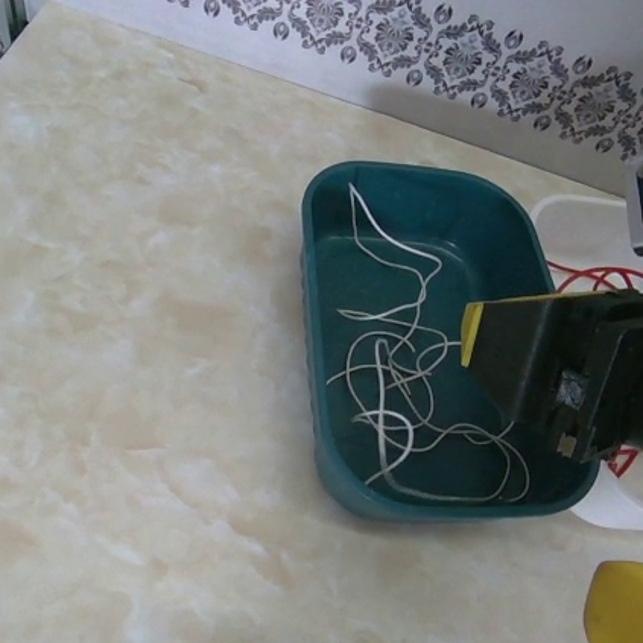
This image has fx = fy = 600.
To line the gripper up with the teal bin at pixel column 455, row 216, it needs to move 12 centimetres to the right.
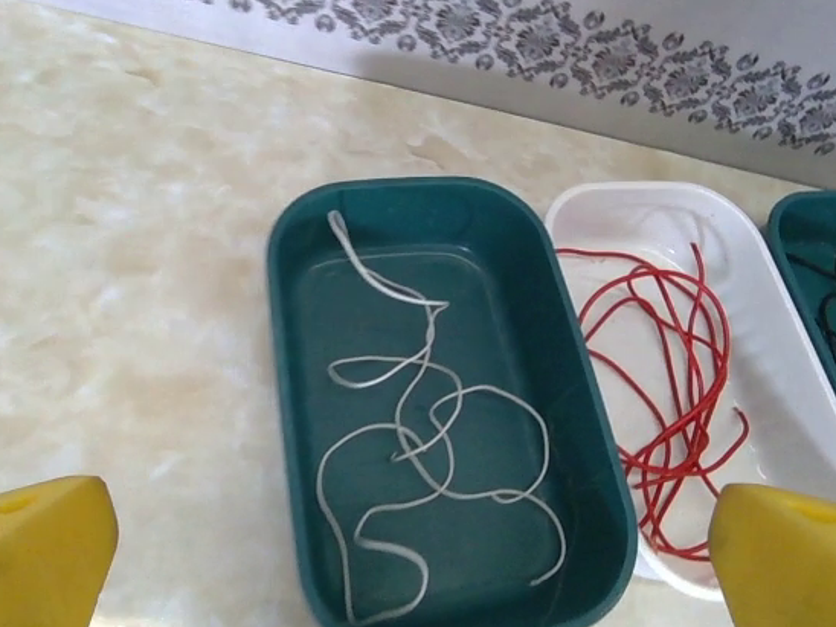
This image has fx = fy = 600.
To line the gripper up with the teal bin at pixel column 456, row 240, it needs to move 3 centimetres to the right.
